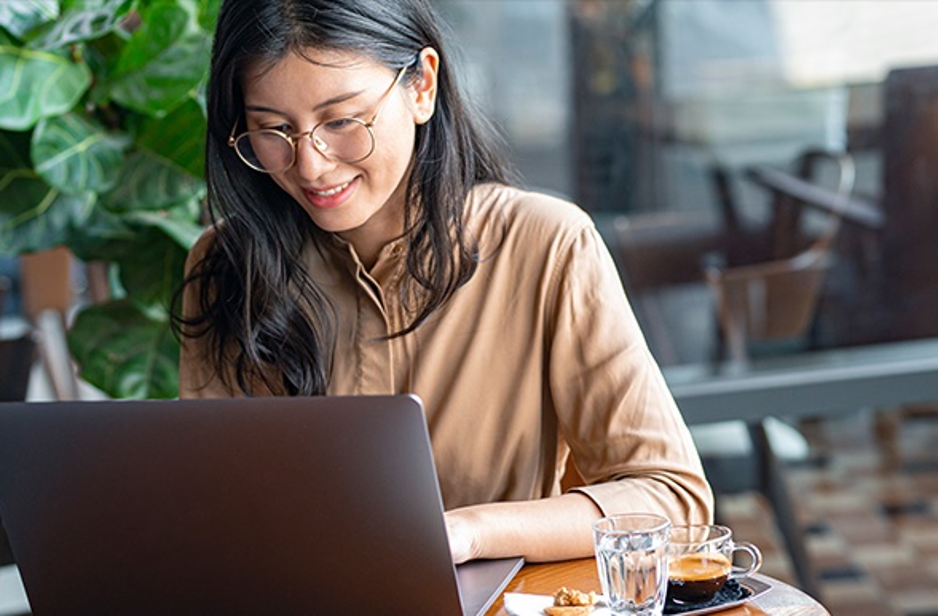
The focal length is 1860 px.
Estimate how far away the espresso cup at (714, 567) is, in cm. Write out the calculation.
Opposite edges: (668, 564), (761, 564)
Physical size ≈ 7.1 cm
Size in pixels = 761 − 668 = 93 px
Distance = focal length × physical size ÷ size in pixels = 1860 × 7.1 ÷ 93 = 142.0 cm
